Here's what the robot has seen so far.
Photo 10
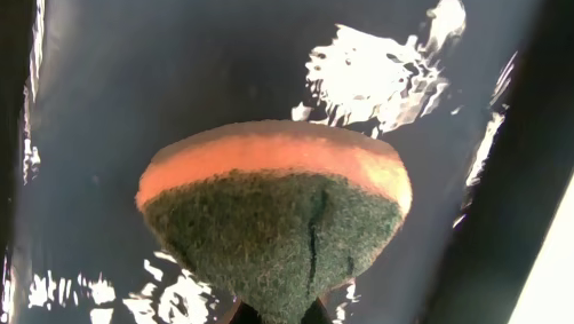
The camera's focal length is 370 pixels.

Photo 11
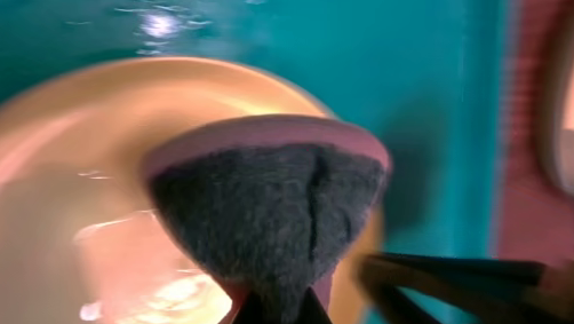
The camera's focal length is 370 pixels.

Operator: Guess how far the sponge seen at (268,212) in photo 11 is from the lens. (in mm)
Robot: 93 mm
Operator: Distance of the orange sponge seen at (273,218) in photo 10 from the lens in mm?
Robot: 70 mm
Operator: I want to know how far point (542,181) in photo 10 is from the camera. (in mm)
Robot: 120 mm
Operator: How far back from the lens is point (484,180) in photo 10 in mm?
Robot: 146 mm
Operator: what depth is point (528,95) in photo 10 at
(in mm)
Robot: 135 mm
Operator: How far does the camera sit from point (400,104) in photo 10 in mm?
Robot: 140 mm
